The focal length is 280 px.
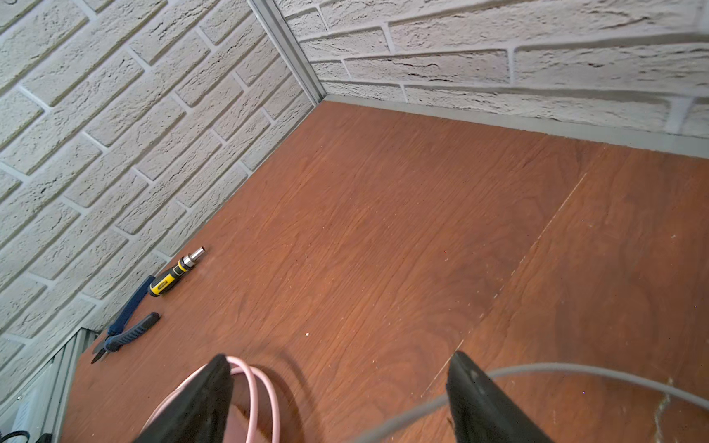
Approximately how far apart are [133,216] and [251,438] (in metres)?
0.542

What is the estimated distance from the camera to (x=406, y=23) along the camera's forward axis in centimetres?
37.3

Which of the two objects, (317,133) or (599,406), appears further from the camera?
(317,133)

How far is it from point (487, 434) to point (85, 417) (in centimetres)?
59.5

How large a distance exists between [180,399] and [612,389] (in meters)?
0.234

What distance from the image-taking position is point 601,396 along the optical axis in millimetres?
182

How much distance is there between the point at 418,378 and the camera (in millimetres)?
232

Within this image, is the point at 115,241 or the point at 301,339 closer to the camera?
the point at 301,339

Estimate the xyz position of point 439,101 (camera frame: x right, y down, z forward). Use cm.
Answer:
(12.9, -17.4, 43.2)

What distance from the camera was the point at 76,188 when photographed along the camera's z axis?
48.5cm

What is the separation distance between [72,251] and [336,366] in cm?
59.9

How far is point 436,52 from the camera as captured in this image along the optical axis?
1.228ft

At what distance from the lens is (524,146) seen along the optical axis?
0.306m

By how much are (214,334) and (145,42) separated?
49.7cm

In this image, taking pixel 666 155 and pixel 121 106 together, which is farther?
pixel 121 106

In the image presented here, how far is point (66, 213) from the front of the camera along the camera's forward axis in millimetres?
490

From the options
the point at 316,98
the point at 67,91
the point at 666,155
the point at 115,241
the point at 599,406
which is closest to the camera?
the point at 599,406

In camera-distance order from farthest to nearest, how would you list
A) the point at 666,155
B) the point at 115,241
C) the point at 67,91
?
the point at 115,241 > the point at 67,91 > the point at 666,155

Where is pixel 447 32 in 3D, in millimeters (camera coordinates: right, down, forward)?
(114, -219, 341)

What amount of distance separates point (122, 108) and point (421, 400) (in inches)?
25.13

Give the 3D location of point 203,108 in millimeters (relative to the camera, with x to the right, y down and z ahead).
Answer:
(-323, -226, 564)

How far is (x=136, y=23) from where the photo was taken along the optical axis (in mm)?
454

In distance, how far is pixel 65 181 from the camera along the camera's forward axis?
0.472 meters
